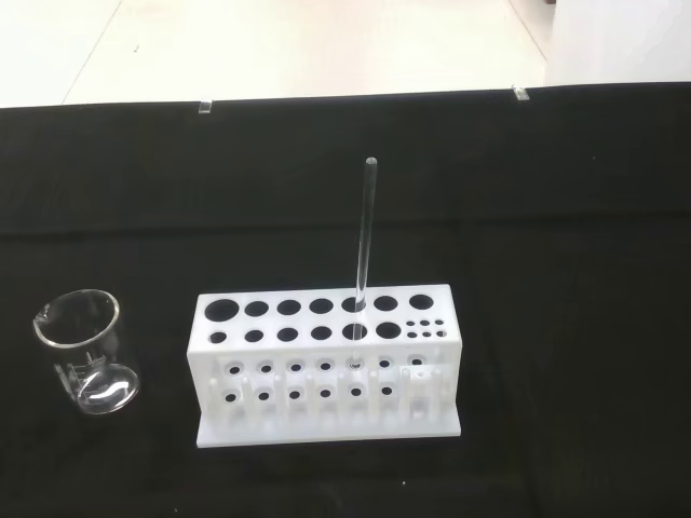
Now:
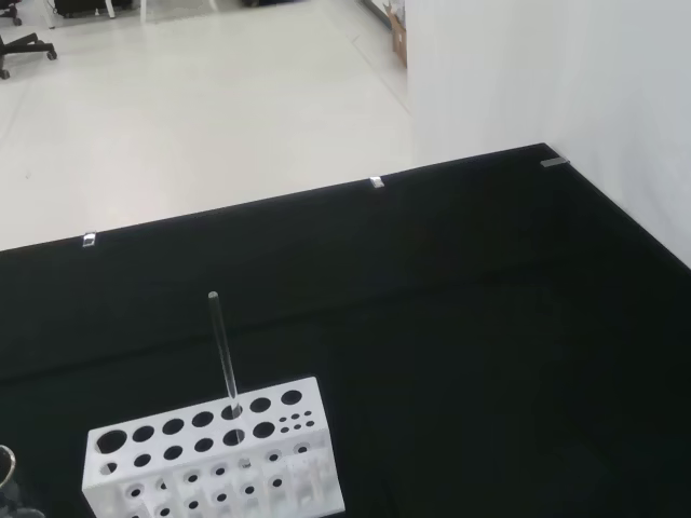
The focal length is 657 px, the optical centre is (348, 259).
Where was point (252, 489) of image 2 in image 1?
[358, 391]
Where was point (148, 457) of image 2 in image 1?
[260, 333]
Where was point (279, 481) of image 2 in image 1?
[388, 390]
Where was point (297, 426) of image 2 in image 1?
[426, 334]
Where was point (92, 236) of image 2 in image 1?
[208, 104]
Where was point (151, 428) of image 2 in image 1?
[265, 305]
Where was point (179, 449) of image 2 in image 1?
[295, 332]
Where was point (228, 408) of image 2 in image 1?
[350, 300]
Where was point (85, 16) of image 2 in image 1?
out of view
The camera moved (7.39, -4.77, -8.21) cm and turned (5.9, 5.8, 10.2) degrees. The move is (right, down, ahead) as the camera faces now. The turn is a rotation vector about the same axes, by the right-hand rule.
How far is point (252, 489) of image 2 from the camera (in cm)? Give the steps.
Same point in image 1: (358, 391)
Lens distortion: small
Without the rotation = (358, 391) rotated by (-5.9, -5.8, -10.2) degrees = (321, 465)
Parallax in x = 321 - 252 = 69 px
Pixels from centre = 321 - 348 = -27 px
Depth = (focal length * move right - pixels from centre * move ahead) / parallax = (657 * 7.39 - (-27) * (-8.21)) / 69 = (4855.23 - 221.67) / 69 = 4633.56 / 69 = 67.2 cm
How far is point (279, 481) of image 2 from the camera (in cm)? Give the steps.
Same point in image 1: (388, 390)
Lens distortion: small
Without the rotation = (388, 390) rotated by (-5.9, -5.8, -10.2) degrees = (351, 458)
Parallax in x = 351 - 279 = 72 px
Pixels from centre = 351 - 348 = 3 px
Depth = (focal length * move right - pixels from centre * move ahead) / parallax = (657 * 7.39 - 3 * (-8.21)) / 72 = (4855.23 - (-24.63)) / 72 = 4879.86 / 72 = 67.8 cm
